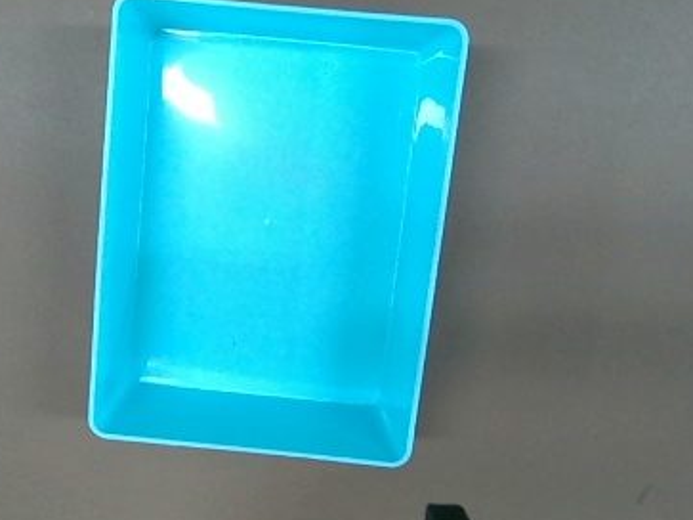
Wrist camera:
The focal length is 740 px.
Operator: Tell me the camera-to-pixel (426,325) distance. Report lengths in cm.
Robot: Maybe 54.9cm.
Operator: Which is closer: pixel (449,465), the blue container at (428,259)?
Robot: The blue container at (428,259) is nearer the lens.
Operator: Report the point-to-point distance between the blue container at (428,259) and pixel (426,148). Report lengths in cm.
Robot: It's about 9.1cm.
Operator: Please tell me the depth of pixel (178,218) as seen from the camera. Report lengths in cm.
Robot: Maybe 61.0cm.
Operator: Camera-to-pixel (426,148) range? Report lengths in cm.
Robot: The depth is 58.2cm.
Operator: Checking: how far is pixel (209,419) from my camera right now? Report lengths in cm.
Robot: It's roughly 58.5cm from the lens.
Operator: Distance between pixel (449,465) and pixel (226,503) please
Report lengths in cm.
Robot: Approximately 20.3cm.
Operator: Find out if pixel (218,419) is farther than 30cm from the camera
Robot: yes
